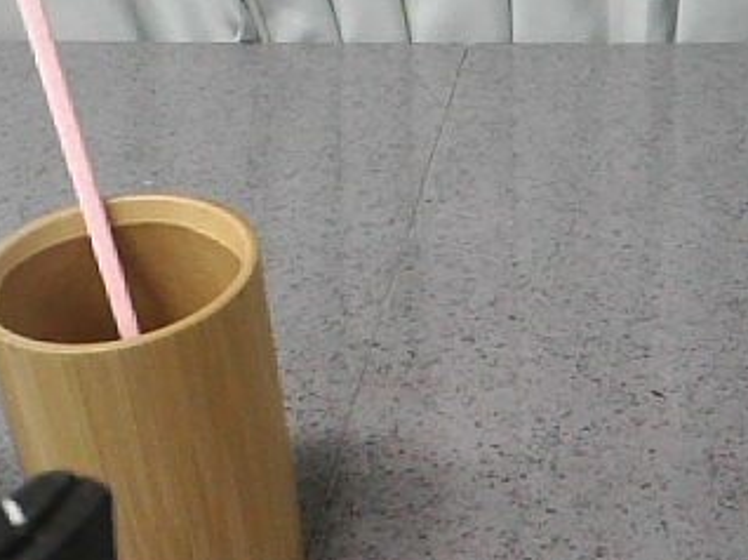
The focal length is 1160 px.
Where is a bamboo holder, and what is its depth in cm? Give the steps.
Location: (168, 415)
Edge pixels: (29, 472), (280, 391)
Size in pixels = sqrt((280 - 29)**2 + (472 - 391)**2) = 264 px
Real size ~ 7.5 cm
Depth = focal length * real size / size in pixels = 1160 * 7.5 / 264 = 33.0 cm
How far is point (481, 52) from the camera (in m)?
0.776
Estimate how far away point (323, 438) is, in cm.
46.1
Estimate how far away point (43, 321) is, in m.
0.360
